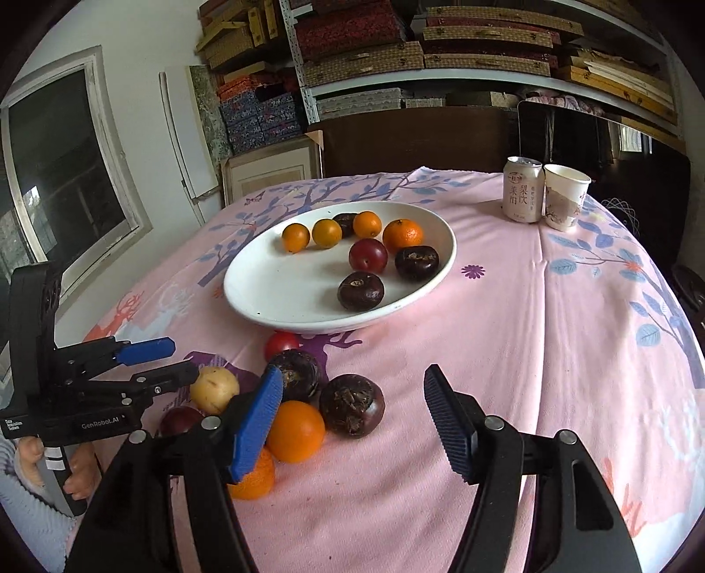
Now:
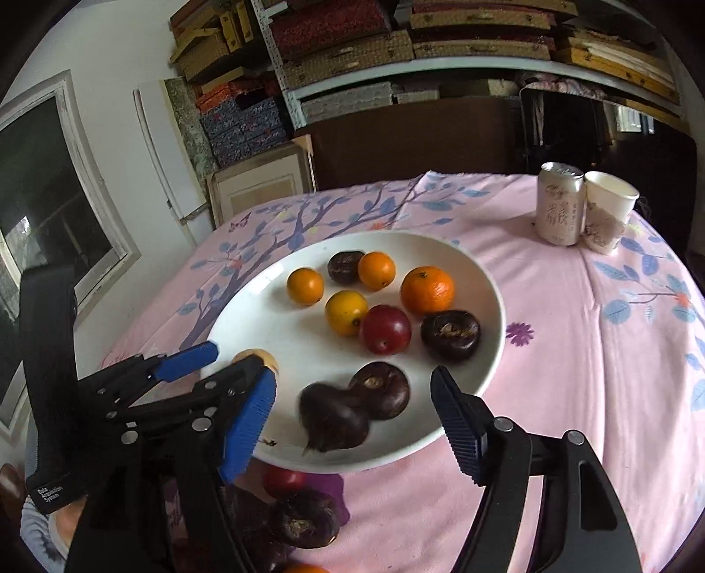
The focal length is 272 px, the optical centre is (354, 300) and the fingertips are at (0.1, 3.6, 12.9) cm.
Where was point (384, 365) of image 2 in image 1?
[365, 273]
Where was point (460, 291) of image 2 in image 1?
[426, 235]
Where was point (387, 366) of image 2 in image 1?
[367, 274]
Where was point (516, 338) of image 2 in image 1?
[469, 273]
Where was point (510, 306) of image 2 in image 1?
[468, 255]
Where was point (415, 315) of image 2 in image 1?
[391, 250]
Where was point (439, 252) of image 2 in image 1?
[414, 213]
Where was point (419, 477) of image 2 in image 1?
[385, 354]
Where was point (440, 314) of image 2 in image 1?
[410, 248]
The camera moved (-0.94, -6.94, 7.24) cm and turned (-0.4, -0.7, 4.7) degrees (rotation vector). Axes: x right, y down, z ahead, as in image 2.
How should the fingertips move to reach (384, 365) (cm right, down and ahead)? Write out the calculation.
In image 1: (365, 273)
Lens distortion: small
Corrected for the turn = (365, 273) rotated by (0.4, 0.7, -4.7) degrees = (366, 270)
Shift in y = 270 - 365 = -95 px
Pixels from centre = 270 - 300 = -30 px
Depth = (focal length * move down - pixels from centre * move ahead) / shift = (272 * (-6.94) - (-30) * 7.24) / (-95) = (-1887.68 - (-217.2)) / (-95) = -1670.48 / (-95) = 17.6 cm
Right of the camera = (x - centre x) * depth / focal length = (384 - 354) * 17.6 / 272 = 1.9 cm
Down from the camera = (y - centre y) * depth / focal length = (365 - 300) * 17.6 / 272 = 4.2 cm
From the fingertips = (right, down, depth) - fingertips = (1.9, 4.2, 17.6) - (0.1, 3.6, 12.9) = (1.8, 0.6, 4.7) cm
Is that point where the fingertips would close? no
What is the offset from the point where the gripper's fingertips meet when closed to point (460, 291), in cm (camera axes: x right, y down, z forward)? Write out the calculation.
In image 1: (426, 235)
Lens distortion: small
Corrected for the turn = (426, 235) rotated by (0.4, 0.7, -4.7) degrees = (424, 227)
Shift in y = 227 - 291 = -64 px
Pixels from centre = 227 - 300 = -73 px
Depth = (focal length * move down - pixels from centre * move ahead) / shift = (272 * (-6.94) - (-73) * 7.24) / (-64) = (-1887.68 - (-528.52)) / (-64) = -1359.16 / (-64) = 21.2 cm
Right of the camera: about 8.8 cm
Down from the camera: about -0.8 cm
From the fingertips = (right, down, depth) - fingertips = (8.8, -0.8, 21.2) - (0.1, 3.6, 12.9) = (8.7, -4.4, 8.3) cm
Is that point where the fingertips would close? no
